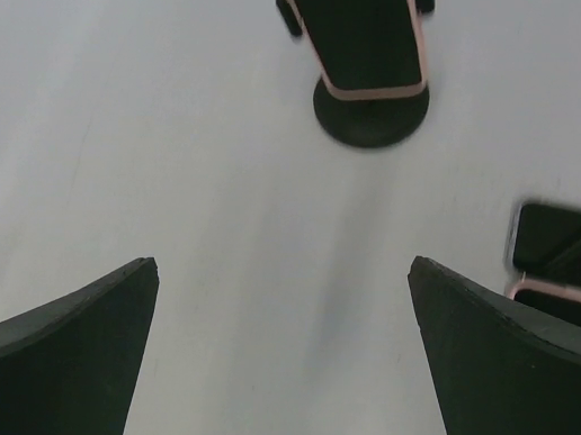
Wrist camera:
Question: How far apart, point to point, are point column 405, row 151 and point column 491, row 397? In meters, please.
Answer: They're about 0.346m apart.

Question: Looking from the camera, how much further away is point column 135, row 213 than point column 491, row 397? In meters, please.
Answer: It's 0.345m farther away.

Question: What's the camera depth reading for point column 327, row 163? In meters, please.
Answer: Approximately 0.425m.

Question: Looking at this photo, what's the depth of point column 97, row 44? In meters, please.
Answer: 0.524m or so.

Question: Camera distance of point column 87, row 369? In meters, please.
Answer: Maybe 0.098m.

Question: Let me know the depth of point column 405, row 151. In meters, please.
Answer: About 0.417m from the camera.

